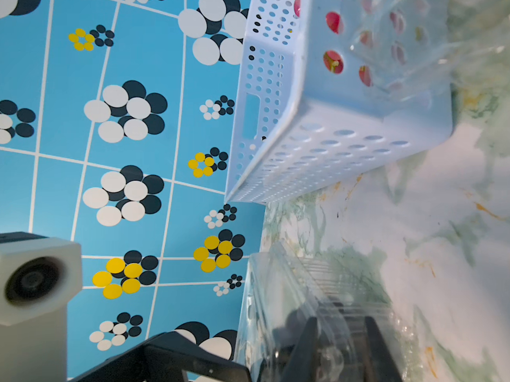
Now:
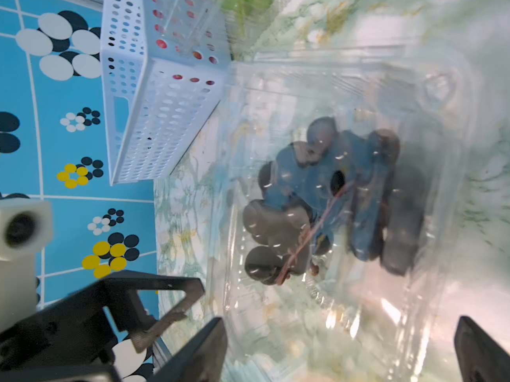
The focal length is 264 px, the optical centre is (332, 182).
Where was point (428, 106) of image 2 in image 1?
out of view
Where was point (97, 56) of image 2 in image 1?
[241, 42]
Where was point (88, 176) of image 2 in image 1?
[213, 168]
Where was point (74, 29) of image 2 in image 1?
[227, 10]
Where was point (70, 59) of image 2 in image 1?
[219, 43]
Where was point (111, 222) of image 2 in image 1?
[224, 218]
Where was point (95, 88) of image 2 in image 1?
[233, 77]
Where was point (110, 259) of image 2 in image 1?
[217, 255]
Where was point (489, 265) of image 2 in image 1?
out of view
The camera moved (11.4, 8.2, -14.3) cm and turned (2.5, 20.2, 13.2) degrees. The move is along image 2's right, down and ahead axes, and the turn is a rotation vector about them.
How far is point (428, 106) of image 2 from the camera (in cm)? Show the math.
Match in image 1: out of view, so can't triangulate
Depth by eye: about 13.4 cm
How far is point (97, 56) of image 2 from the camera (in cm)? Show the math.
Match in image 1: (241, 42)
Lens distortion: small, but non-square pixels can throw off triangulation
Depth by eye: about 57.2 cm
